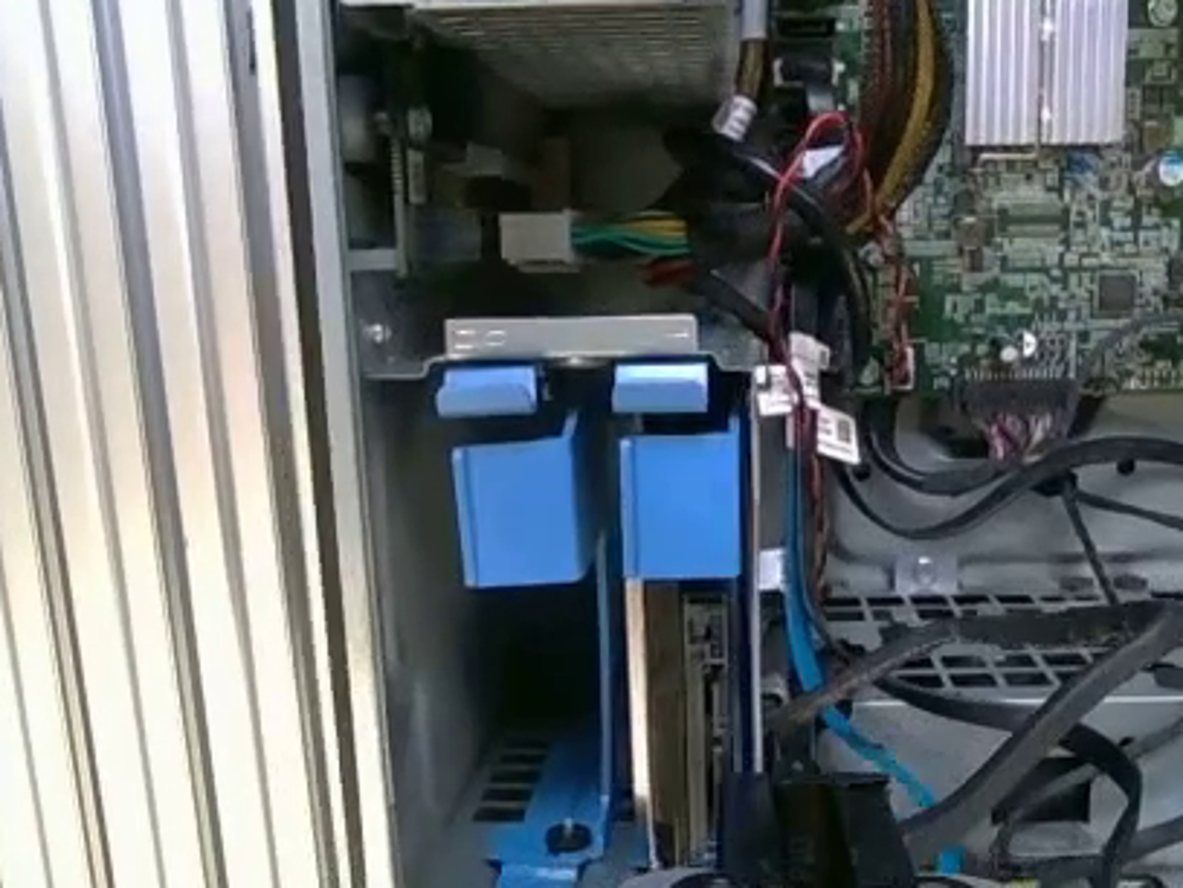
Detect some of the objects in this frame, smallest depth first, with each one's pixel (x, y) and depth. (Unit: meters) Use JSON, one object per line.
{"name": "black cable", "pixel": [717, 291], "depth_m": 0.273}
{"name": "black cable", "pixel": [717, 233], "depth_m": 0.275}
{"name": "black cable", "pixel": [880, 422], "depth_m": 0.339}

